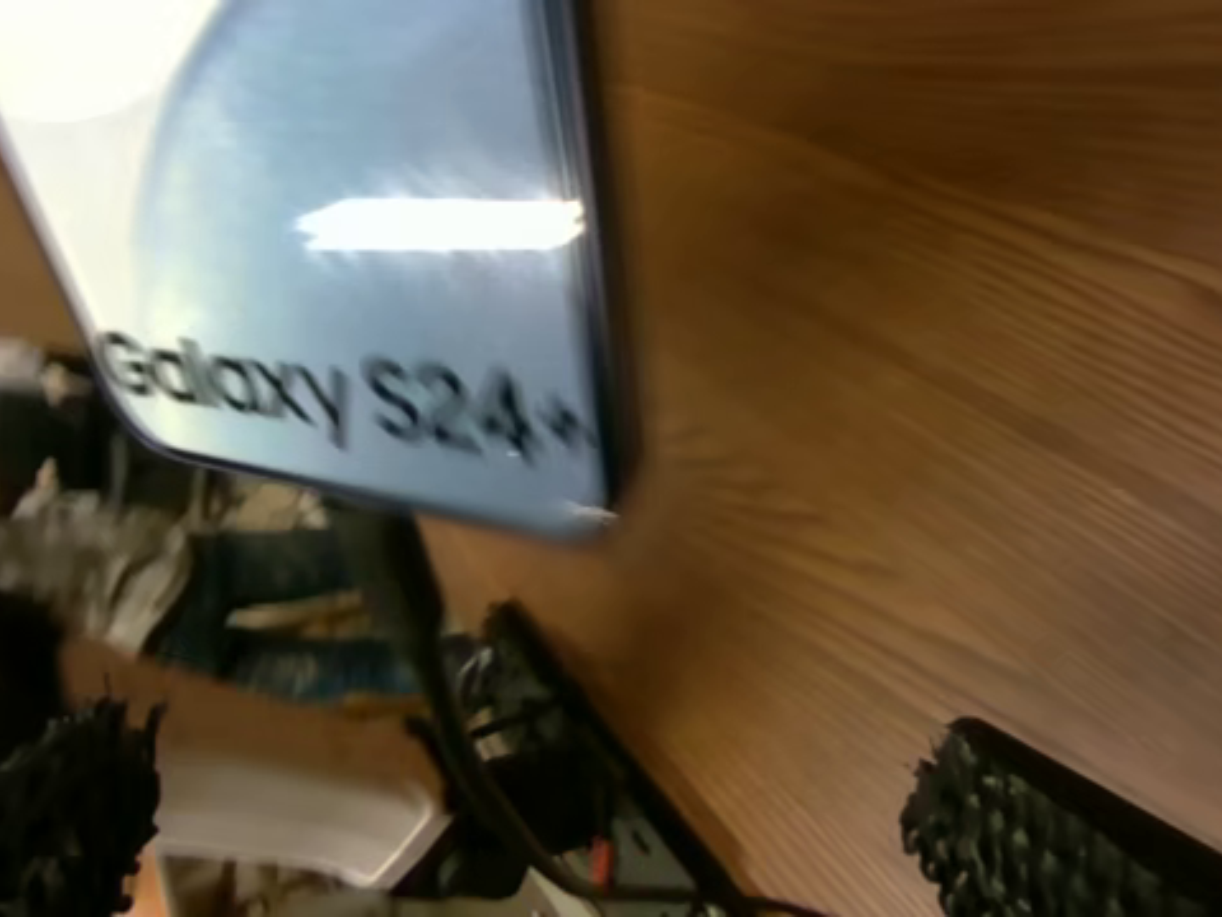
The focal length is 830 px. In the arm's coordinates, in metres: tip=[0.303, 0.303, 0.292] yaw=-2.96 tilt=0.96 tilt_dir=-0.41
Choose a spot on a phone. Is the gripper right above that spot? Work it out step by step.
Phone: at (385, 301)
Where the gripper would land: (1210, 581)
Error right in the image ≈ 0.005 m (measured parallel to the ground, though from here the point appears left of the landing spot)
Error up in the image ≈ 0.048 m
Image right, in the arm's axes = (cos(yaw), sin(yaw)) = (cos(-2.96), sin(-2.96)) = (-0.984, -0.181)
Image up, in the arm's axes = (-sin(yaw), cos(yaw)) = (0.181, -0.984)
Move = error right · image right + error up · image up = 0.005 · (-0.984, -0.181) + 0.048 · (0.181, -0.984) = (0.004, -0.048) m
New position = tip + move = (0.303, 0.303) + (0.004, -0.048) = (0.307, 0.255) m
Distance to move = √(0.004² + (-0.048)²) = 0.048 m
Lined up (within 0.02 m)? 0.048 ≥ 0.02, so no
